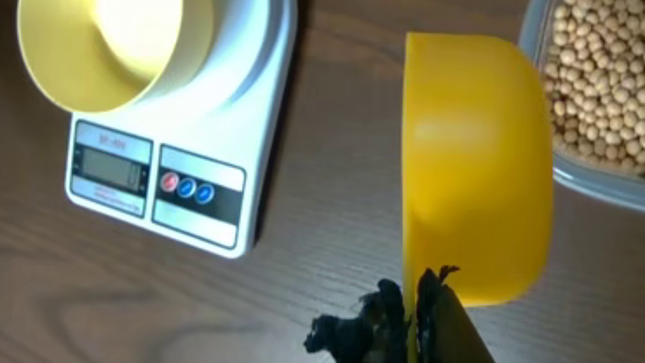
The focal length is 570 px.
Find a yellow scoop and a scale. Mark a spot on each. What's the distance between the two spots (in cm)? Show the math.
Yellow scoop: at (478, 157), depth ~ 10.8 cm
Scale: at (168, 156), depth ~ 37.3 cm
Offset across the image ~ 16.5 cm
Depth offset = 37.3 - 10.8 = 26.5 cm
Total distance = sqrt(offset across the image**2 + depth offset**2) = sqrt(16.5**2 + 26.5**2) = 31.2 cm
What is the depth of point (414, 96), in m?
0.11
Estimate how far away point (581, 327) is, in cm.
31.7
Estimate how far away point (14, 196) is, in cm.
43.7
